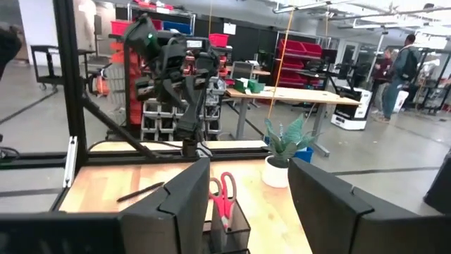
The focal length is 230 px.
- As viewed from the wrist camera, by how much is the scissors above or below the gripper's line?
a. 28 cm up
b. 28 cm down
- b
- In the direction the fingers point, how far is the scissors ahead of the jaws?
a. 32 cm
b. 57 cm
- a
